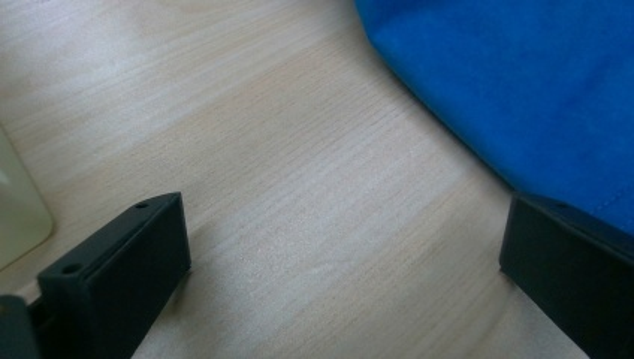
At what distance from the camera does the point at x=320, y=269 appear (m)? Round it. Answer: 0.10 m
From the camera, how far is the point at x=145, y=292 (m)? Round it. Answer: 0.07 m
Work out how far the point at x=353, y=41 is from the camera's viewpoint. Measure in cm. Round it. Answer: 14 cm
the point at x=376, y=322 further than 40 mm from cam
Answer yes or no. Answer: Yes
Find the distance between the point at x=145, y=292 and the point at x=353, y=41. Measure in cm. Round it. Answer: 12 cm
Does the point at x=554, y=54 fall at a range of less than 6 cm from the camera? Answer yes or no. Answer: No
